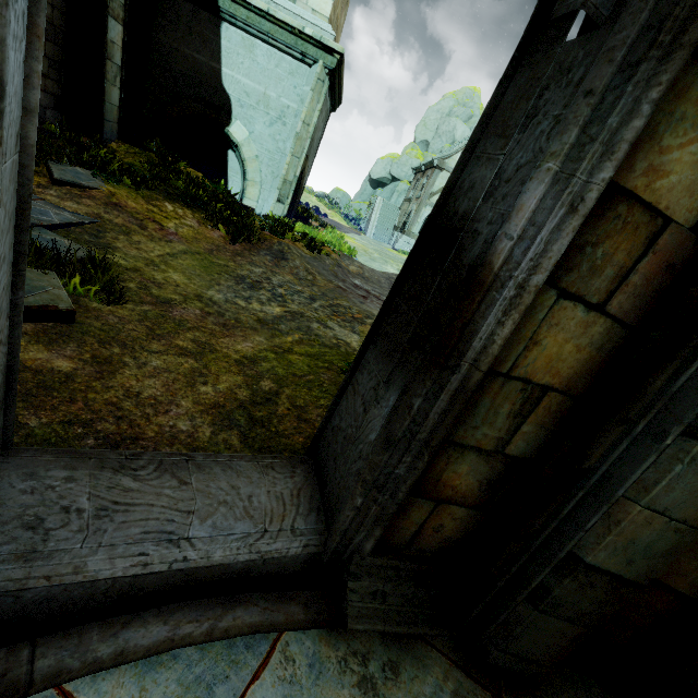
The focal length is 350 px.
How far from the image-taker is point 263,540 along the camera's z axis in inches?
69.9

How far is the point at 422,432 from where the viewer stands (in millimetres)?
1614

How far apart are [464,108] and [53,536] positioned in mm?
50605

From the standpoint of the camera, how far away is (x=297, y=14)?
8.99 m

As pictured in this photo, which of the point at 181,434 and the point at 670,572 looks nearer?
the point at 670,572

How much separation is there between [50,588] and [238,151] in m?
11.4

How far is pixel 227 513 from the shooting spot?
1825 mm

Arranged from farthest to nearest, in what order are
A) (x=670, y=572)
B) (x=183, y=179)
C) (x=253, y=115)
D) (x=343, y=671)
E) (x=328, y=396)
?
1. (x=253, y=115)
2. (x=183, y=179)
3. (x=328, y=396)
4. (x=670, y=572)
5. (x=343, y=671)

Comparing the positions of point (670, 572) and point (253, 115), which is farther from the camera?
point (253, 115)

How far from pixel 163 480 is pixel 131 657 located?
0.71 m

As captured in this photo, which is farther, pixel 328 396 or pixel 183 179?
pixel 183 179

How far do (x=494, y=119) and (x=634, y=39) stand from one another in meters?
0.55

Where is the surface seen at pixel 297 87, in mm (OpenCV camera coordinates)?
(-1443, -7274, 9719)

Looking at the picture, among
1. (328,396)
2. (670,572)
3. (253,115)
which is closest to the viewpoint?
(670,572)

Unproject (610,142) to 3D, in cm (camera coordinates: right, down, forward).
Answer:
(88, -70, 118)

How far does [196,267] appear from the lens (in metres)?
5.89

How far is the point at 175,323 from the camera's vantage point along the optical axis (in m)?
4.15

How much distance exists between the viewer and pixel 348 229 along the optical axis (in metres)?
30.4

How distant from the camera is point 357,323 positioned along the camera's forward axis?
21.2 ft

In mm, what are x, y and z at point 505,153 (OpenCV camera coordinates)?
(646, -809, 1441)

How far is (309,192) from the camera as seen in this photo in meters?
39.5

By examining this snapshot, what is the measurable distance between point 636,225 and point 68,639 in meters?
2.72

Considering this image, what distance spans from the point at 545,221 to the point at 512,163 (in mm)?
311
